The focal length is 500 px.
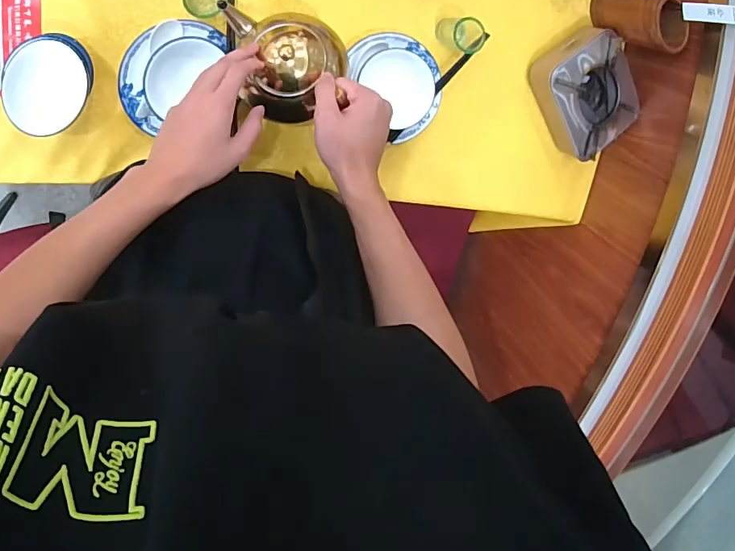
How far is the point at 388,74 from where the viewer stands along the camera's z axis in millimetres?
628

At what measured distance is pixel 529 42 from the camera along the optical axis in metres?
0.713

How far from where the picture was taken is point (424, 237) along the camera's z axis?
1033mm

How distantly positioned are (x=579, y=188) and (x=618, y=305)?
0.758 ft

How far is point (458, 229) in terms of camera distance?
118.3 cm

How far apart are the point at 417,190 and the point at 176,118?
16.54 inches

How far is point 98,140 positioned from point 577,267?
87.2 cm

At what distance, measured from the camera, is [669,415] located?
3.939 feet

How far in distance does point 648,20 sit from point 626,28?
0.066 m

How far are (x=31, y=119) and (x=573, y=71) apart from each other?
761 millimetres

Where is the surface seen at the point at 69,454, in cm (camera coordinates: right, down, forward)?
(-13.8, 8.7, 19.2)

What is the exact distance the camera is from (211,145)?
43.0 centimetres

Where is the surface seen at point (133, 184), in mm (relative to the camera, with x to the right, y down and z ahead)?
(-202, -81, 393)

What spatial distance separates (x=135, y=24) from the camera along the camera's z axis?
1.717 ft

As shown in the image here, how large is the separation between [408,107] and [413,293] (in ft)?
0.997

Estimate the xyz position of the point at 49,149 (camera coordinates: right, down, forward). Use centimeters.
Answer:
(-42.5, -17.7, 55.8)

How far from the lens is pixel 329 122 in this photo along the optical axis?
47.5cm

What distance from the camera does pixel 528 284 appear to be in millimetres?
1084
